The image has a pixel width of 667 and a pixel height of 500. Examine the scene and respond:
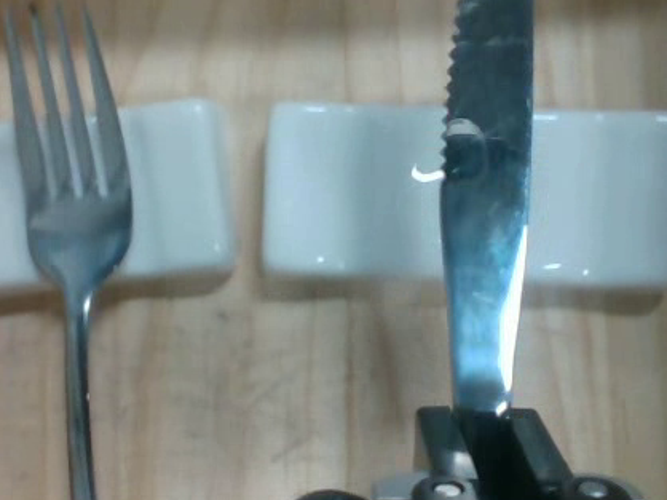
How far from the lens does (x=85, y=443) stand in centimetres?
25.5

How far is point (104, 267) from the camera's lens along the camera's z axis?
0.828ft

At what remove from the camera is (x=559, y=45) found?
10.77 inches

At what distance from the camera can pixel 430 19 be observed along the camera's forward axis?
273 millimetres

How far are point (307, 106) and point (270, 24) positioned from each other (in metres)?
0.030

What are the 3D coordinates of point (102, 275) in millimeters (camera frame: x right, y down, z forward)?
(-61, 7, 253)

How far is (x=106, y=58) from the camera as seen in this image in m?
0.271

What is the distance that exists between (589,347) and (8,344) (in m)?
0.157

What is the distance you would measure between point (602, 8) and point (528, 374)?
0.104 metres

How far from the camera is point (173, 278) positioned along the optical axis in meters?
0.263

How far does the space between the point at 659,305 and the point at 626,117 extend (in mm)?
51

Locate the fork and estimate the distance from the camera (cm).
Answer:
[72,251], 25.1 cm

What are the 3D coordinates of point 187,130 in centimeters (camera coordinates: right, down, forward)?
(-3.8, -3.2, 25.5)

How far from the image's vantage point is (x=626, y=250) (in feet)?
0.845

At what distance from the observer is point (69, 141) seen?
0.254 meters

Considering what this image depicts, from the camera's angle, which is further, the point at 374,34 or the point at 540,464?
the point at 374,34

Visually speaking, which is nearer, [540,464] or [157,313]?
[540,464]
